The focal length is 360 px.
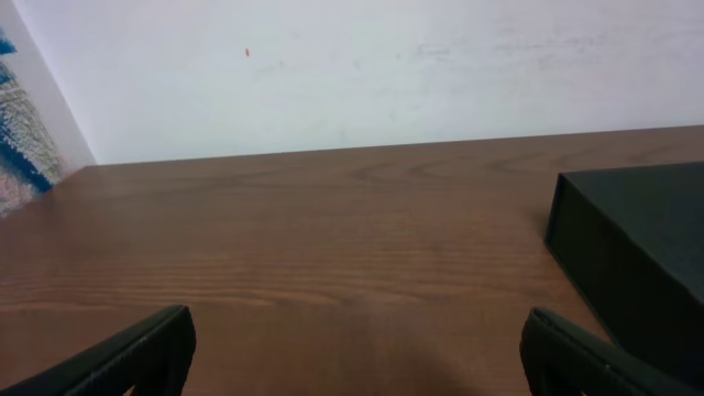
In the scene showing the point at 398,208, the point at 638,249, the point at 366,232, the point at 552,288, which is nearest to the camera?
the point at 638,249

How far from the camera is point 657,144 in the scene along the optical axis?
53.0 cm

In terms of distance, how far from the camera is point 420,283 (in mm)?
335

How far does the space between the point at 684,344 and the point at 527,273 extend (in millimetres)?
138

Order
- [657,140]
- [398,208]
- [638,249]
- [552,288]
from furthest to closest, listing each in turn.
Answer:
[657,140], [398,208], [552,288], [638,249]

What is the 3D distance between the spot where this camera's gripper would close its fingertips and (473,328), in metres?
0.228

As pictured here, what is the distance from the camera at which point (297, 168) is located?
574mm

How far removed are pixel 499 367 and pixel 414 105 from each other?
1.424ft

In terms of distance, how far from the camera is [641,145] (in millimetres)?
531

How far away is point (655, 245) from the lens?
0.746 feet

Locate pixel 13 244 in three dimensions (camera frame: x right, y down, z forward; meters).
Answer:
(-0.444, 0.059, 0.460)

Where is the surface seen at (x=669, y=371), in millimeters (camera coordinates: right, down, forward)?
(187, 103, 211)

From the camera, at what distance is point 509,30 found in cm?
52.7

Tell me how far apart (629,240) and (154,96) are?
26.64 inches

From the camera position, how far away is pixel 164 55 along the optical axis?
0.574m

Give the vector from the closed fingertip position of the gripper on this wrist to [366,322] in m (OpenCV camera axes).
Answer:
(0.011, 0.071, 0.207)

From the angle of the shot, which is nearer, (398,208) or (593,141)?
(398,208)

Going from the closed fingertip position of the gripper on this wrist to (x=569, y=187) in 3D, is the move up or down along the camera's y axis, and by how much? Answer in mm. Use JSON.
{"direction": "up", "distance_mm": 44}

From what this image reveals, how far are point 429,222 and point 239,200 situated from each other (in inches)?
10.45

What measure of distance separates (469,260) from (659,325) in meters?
0.159

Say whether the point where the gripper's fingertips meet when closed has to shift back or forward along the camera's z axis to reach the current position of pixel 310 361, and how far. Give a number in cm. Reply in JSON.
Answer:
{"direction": "forward", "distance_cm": 18.2}

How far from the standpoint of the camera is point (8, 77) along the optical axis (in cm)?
55.5

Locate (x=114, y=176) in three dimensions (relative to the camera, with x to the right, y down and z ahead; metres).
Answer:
(-0.420, -0.039, 0.619)

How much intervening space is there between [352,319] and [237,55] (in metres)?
0.461

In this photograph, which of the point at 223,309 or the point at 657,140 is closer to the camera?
the point at 223,309

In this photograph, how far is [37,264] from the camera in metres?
0.419

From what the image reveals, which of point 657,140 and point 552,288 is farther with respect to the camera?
point 657,140
